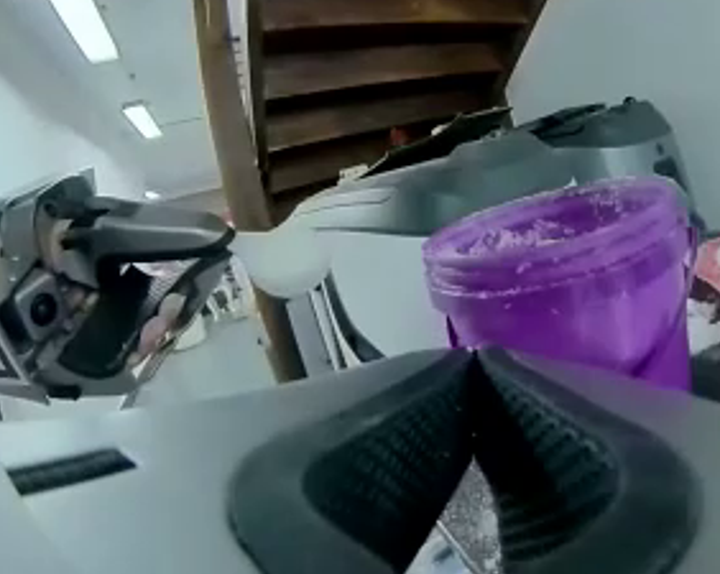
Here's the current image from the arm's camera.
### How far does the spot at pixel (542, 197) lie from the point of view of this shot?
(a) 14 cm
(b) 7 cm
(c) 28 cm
c

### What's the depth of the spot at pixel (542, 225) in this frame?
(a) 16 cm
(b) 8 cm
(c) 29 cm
c

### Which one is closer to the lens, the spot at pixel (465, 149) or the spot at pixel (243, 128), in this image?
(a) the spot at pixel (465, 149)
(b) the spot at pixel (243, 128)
a

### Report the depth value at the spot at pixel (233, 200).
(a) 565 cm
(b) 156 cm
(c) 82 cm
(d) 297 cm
b

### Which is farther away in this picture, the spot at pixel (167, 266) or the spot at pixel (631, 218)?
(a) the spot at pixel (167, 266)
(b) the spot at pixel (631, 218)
a

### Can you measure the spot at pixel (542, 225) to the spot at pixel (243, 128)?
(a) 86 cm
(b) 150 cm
b

